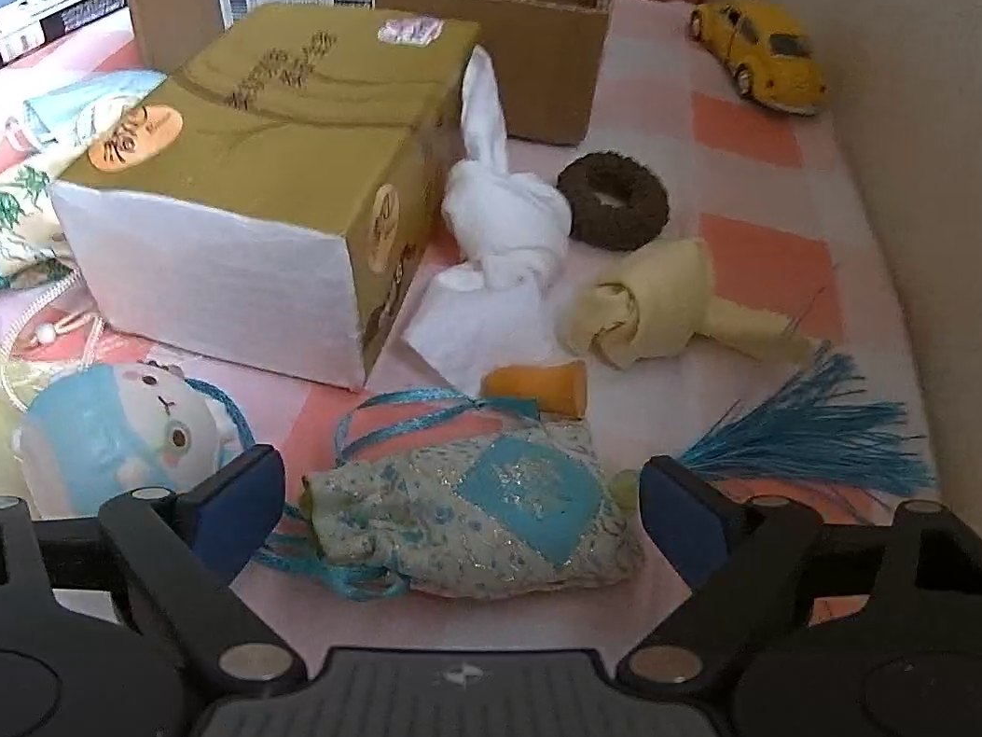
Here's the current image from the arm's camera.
What is the true 3D distance from the plush toy at (132, 435) to the tissue pack at (244, 182)? I need it in m. Roughly is fine. -> 0.07 meters.
Is the breadth of the patterned blue pouch smaller than 0.03 meters? -> No.
Which lies at the greater depth: the plush toy or the tissue pack? -> The tissue pack.
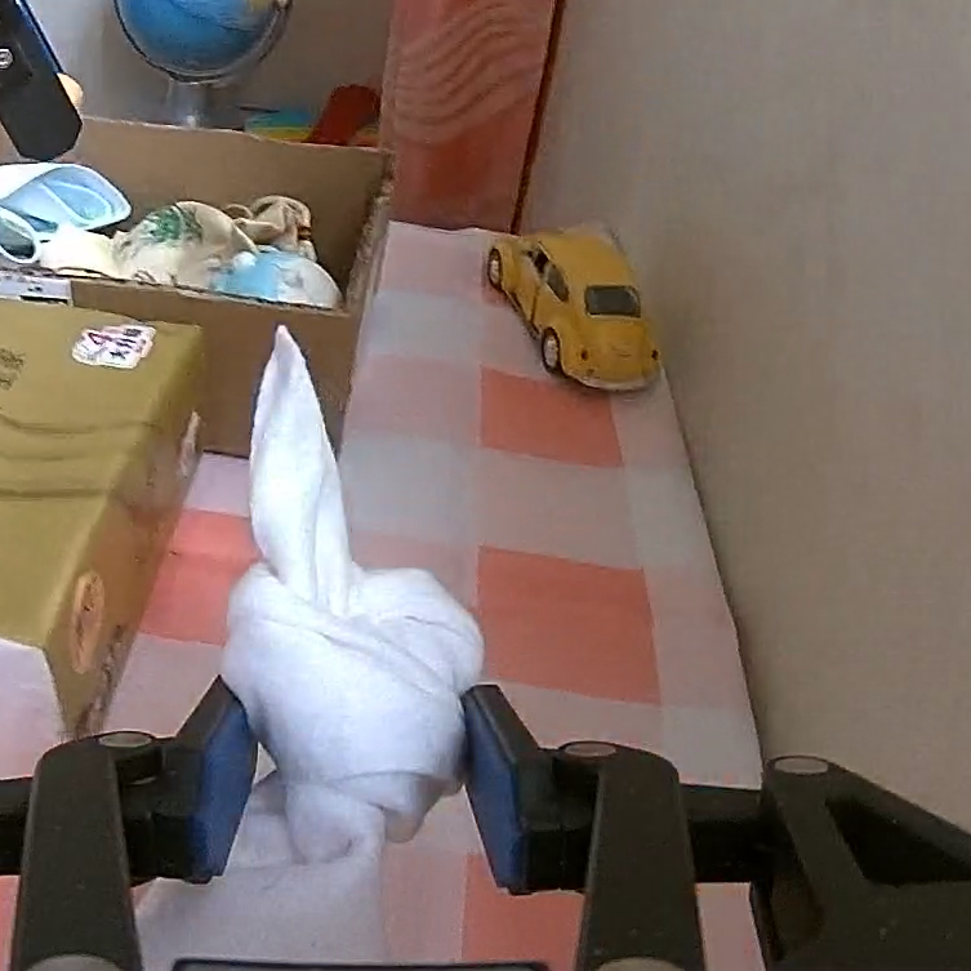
What is the true 3D distance from the yellow toy car at (582, 307) to the checked table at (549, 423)? I need it in m. Roughly is fine. -> 0.05 meters.
Is the breadth of the yellow toy car smaller than 0.027 meters? -> No.
Which lies at the greater depth: the white cloth or the checked table? -> The checked table.
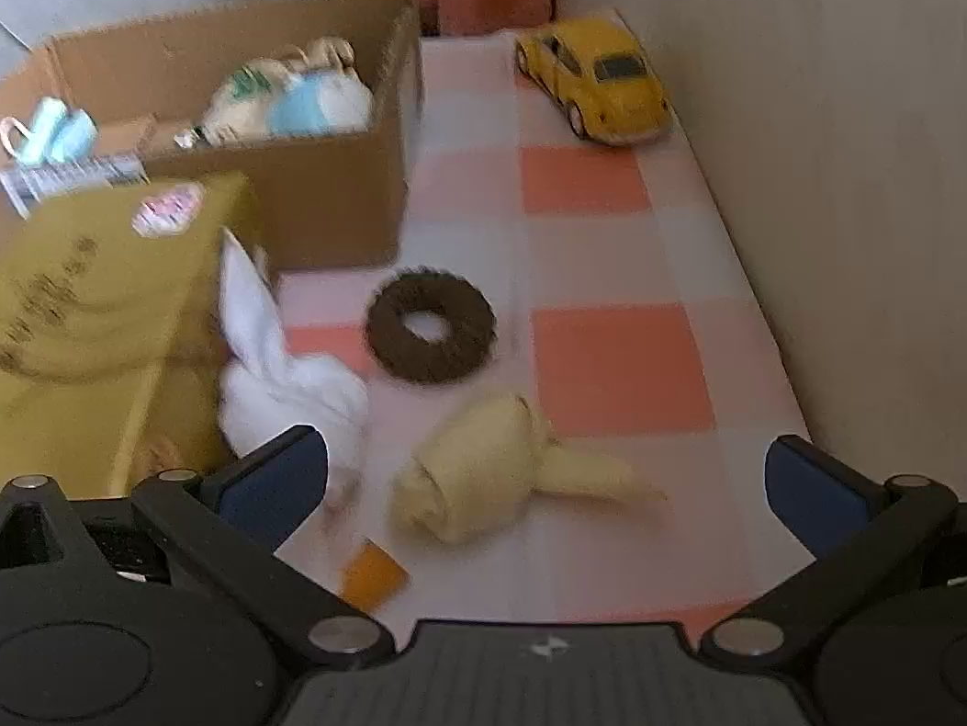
What is the true 3D distance from the white cloth at (279, 375) to the yellow toy car at (596, 90)? I need it in m. Roughly is fine. -> 0.20 meters.
Which lies at the greater depth: the cream pouch or the blue-and-white plush toy? -> The cream pouch.
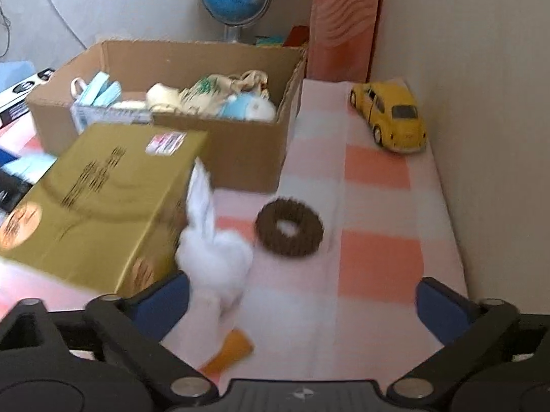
What is the true 3D distance from the yellow toy car at (390, 117) to the brown scrunchie at (290, 226)? I need it in m. Roughly is fine. -> 0.15 meters.
Which lies at the greater depth: the white plush duck or the yellow toy car? -> The yellow toy car.
